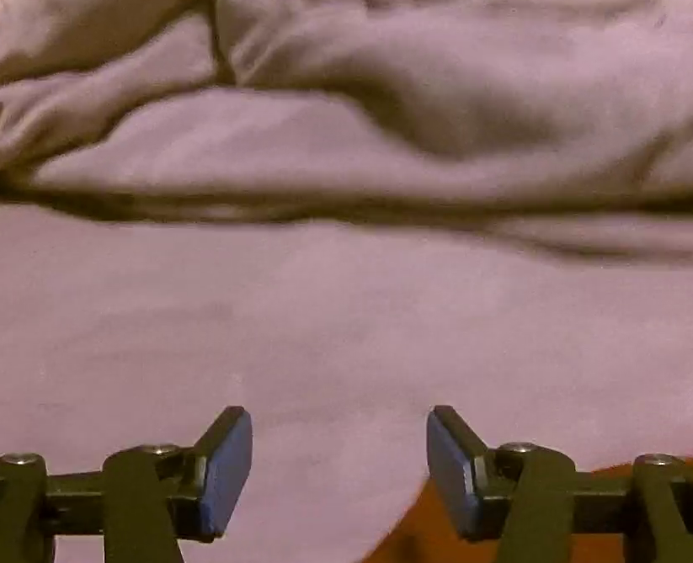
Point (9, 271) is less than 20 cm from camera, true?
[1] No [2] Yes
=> [1] No
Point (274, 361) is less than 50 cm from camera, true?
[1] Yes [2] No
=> [1] Yes
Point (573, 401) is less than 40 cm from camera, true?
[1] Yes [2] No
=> [1] Yes
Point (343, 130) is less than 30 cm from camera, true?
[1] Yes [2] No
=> [2] No
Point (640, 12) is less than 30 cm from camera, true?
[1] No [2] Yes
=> [1] No
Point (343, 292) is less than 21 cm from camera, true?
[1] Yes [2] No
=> [2] No
